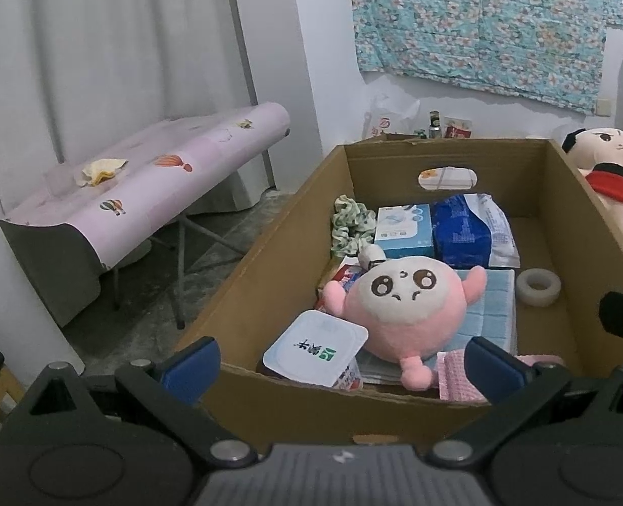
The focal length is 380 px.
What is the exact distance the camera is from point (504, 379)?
0.316 feet

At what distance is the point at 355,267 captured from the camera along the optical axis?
1.271ft

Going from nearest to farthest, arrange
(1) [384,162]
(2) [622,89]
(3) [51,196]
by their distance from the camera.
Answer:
1. (1) [384,162]
2. (3) [51,196]
3. (2) [622,89]

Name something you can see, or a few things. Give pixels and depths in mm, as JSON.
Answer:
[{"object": "tape roll", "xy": [539, 288], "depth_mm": 331}, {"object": "tub", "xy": [317, 348], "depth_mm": 263}, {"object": "box", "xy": [289, 221], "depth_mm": 362}, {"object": "pink plush", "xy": [405, 302], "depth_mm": 264}]

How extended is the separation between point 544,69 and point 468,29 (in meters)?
0.410

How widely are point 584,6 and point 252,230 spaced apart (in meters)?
1.823

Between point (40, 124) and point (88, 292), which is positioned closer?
point (40, 124)

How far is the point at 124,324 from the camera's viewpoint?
116.6cm

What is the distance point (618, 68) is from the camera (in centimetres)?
115.8

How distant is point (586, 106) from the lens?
1.343 metres

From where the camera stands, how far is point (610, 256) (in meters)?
0.230

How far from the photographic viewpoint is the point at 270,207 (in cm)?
171.7

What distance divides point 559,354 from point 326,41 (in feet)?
4.993

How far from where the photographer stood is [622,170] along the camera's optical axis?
0.350 meters

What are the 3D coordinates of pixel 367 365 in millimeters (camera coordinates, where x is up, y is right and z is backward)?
(-89, 43, -290)

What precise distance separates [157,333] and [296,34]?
1177 mm

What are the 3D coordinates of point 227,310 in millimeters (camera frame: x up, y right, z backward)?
(-41, -61, -268)
